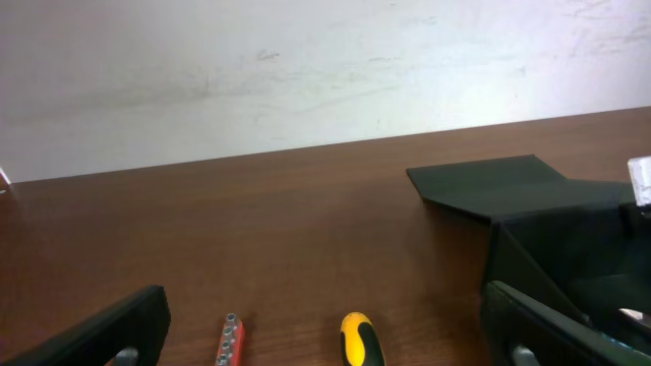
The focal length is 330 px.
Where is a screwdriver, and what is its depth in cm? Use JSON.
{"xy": [358, 323], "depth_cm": 25.3}
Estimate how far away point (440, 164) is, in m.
0.531
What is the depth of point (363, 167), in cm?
54.9
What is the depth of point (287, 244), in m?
0.392
